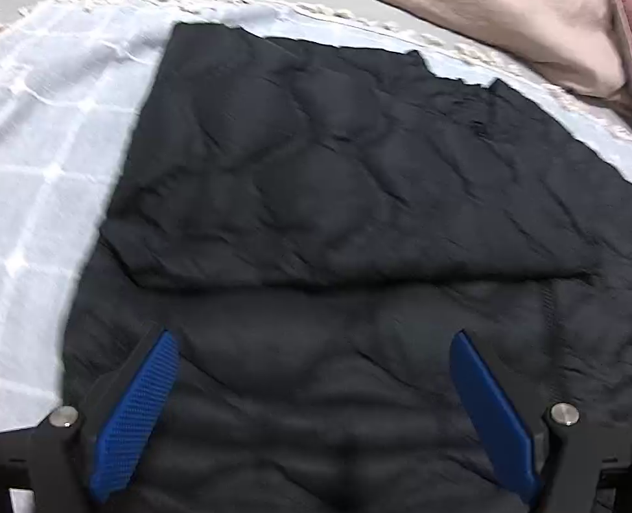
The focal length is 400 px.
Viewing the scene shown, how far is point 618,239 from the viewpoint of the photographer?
0.280 meters

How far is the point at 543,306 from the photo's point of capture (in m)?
0.226

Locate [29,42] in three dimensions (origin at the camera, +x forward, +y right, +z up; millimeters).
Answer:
(270, -277, 203)

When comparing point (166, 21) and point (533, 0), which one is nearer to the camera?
point (166, 21)

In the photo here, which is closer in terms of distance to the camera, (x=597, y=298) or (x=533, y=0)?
(x=597, y=298)

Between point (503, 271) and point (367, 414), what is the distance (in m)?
0.125

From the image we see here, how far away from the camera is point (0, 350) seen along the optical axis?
5.93 inches

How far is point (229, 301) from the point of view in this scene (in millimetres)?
176

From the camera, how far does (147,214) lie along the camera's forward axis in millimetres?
181

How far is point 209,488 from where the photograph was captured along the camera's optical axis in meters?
0.132

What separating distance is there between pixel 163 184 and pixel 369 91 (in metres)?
0.179

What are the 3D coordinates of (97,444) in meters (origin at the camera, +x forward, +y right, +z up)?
(0.064, -0.043, -0.038)

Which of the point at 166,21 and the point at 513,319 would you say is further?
the point at 166,21

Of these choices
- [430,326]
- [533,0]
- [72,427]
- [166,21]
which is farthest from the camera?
[533,0]

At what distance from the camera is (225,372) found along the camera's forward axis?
15.9cm

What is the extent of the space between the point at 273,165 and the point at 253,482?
15.8cm

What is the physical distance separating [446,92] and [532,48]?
0.956ft

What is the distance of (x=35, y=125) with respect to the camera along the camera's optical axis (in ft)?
0.743

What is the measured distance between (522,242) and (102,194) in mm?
269

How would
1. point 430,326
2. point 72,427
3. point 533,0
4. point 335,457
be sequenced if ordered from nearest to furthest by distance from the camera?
point 72,427 < point 335,457 < point 430,326 < point 533,0

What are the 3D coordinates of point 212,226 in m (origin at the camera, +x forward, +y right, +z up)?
(0.187, -0.049, 0.014)

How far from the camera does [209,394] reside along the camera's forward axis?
0.154m

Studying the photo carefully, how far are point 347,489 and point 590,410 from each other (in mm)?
170
